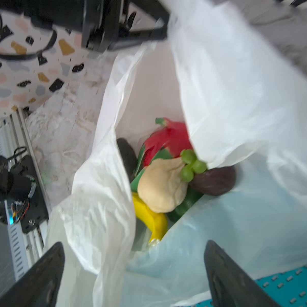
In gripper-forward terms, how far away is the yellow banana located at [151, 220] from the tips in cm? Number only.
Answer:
11.2
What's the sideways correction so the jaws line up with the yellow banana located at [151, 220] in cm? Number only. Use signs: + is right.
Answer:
+2.6
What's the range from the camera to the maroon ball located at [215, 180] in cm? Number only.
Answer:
19.7
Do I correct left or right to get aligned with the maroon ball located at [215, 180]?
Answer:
right
